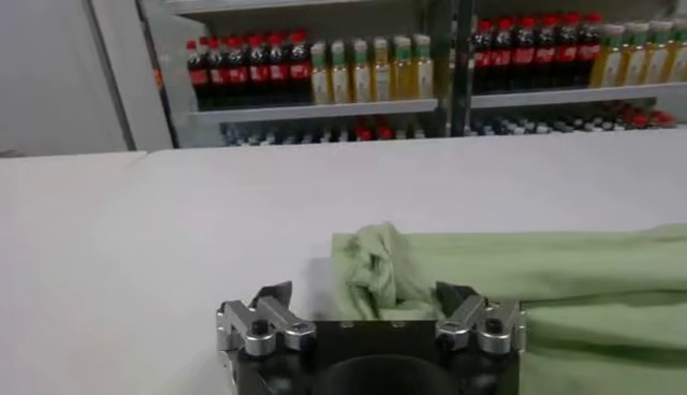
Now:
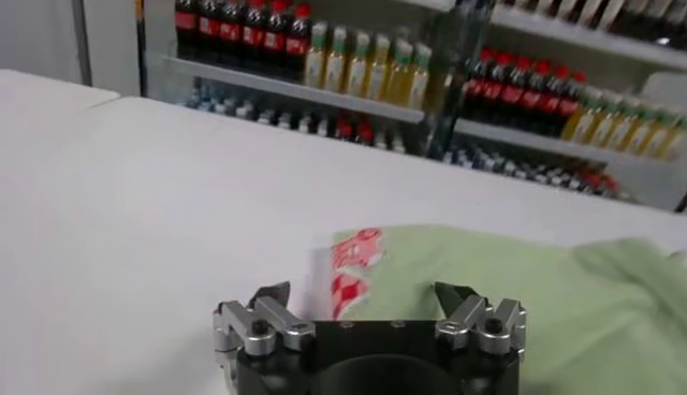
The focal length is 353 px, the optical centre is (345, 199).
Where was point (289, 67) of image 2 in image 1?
[298, 91]
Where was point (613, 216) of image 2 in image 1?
[643, 146]
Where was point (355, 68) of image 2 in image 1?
[360, 75]
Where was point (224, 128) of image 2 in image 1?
[237, 157]
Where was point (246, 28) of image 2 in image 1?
[252, 68]
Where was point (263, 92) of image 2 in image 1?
[282, 121]
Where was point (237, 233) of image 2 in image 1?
[252, 241]
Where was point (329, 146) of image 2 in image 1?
[333, 150]
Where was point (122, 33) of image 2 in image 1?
[153, 104]
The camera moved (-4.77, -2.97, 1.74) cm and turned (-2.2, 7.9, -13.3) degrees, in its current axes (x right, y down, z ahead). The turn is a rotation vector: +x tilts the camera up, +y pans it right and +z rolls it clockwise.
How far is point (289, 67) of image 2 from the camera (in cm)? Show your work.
Match in image 1: (298, 91)
Lens distortion: small
Without the rotation = (298, 91) rotated by (2.2, -7.9, 13.3) degrees = (276, 59)
Parallax in x = 276 - 289 = -13 px
Pixels from centre = 276 - 345 = -69 px
Depth = (focal length * move right - pixels from centre * move ahead) / parallax = (353 * (-4.77) - (-69) * 1.74) / (-13) = (-1683.81 - (-120.06)) / (-13) = -1563.75 / (-13) = 120.3 cm
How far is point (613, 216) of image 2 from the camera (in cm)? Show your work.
Match in image 1: (643, 146)
Lens distortion: small
Without the rotation = (643, 146) rotated by (2.2, -7.9, 13.3) degrees = (574, 196)
Parallax in x = 574 - 613 = -39 px
Pixels from centre = 574 - 345 = 229 px
Depth = (focal length * move right - pixels from centre * move ahead) / parallax = (353 * (-4.77) - 229 * 1.74) / (-39) = (-1683.81 - 398.46) / (-39) = -2082.27 / (-39) = 53.4 cm
